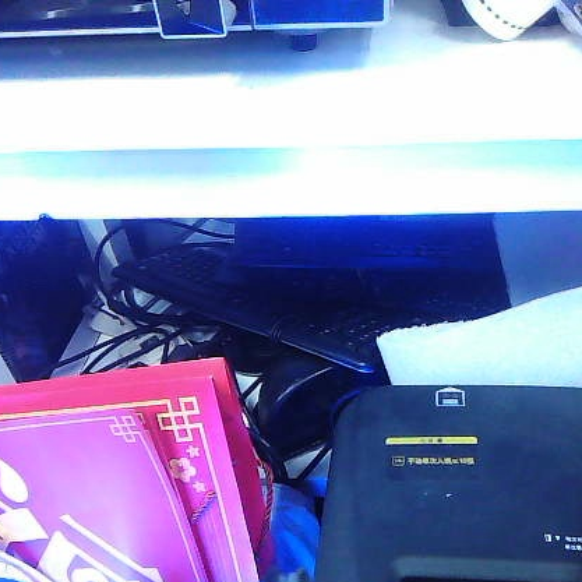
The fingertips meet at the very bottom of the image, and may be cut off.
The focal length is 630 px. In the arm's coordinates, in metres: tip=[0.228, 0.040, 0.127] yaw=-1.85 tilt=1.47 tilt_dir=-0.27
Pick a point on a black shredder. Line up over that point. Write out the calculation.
Black shredder: pixel (563, 531)
Spot straight below the gripper: below the picture
Error right in the picture ≈ 0.128 m
Error up in the picture ≈ 0.200 m
Picture right, in the arm's axes = (cos(yaw), sin(yaw)) = (cos(-1.85), sin(-1.85)) = (-0.276, -0.961)
Picture up, in the arm's axes = (-sin(yaw), cos(yaw)) = (0.961, -0.276)
Move = error right × picture right + error up × picture up = 0.128 × (-0.276, -0.961) + 0.200 × (0.961, -0.276) = (0.157, -0.178) m
Target = tip + move = (0.228, 0.040) + (0.157, -0.178) = (0.385, -0.138) m
Distance to move = √(0.157² + (-0.178)²) = 0.237 m
Lined up to begin with (within 0.02 m)? 0.237 ≥ 0.02, so no
